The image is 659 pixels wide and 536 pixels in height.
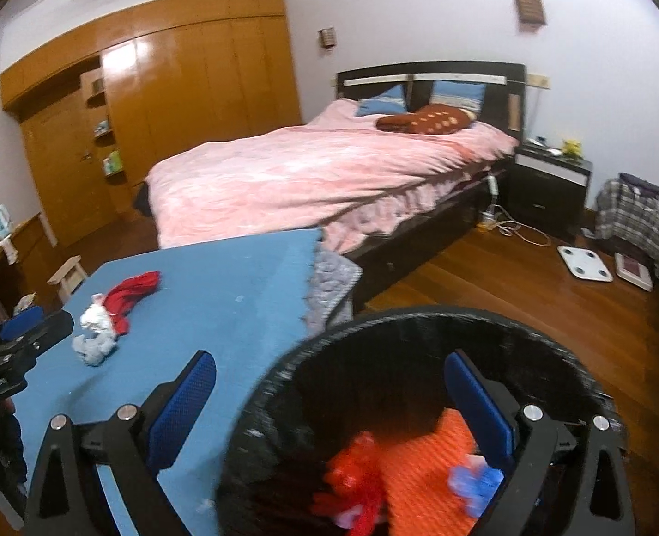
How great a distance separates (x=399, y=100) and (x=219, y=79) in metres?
2.033

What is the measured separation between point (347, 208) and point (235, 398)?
69.2 centimetres

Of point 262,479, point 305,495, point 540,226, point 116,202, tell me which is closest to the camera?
point 262,479

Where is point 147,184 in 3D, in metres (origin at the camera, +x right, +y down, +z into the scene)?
(-1.211, -0.562, 1.542)

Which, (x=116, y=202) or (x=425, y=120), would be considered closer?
(x=425, y=120)

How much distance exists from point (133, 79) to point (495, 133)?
3.295 metres

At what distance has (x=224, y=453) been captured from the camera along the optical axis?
178mm

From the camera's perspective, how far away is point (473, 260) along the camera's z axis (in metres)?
1.205

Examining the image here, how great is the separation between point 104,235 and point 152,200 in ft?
8.051

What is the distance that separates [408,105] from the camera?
196.5cm

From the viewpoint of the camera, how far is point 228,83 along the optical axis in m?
2.586

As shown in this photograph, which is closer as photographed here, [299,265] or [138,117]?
[299,265]

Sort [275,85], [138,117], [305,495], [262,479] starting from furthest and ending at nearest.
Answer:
[275,85] > [138,117] > [305,495] > [262,479]

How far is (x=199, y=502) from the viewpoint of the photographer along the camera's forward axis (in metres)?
0.152

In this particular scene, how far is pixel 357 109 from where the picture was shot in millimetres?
2129

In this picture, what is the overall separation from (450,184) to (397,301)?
0.588 metres

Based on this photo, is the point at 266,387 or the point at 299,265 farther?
the point at 299,265

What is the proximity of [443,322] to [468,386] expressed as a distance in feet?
0.705

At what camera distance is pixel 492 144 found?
130.8 centimetres

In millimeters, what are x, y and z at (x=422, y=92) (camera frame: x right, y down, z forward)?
(720, -1370, 1809)

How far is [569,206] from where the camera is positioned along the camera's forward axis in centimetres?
111.2

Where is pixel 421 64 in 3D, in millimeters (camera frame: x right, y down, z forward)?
(731, -1629, 1742)

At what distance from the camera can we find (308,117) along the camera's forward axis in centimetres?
324.7
